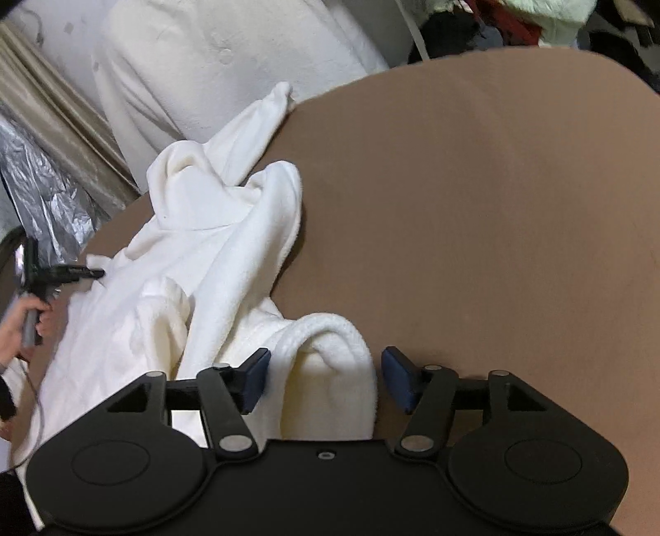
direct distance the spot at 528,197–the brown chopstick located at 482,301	not in view
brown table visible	true
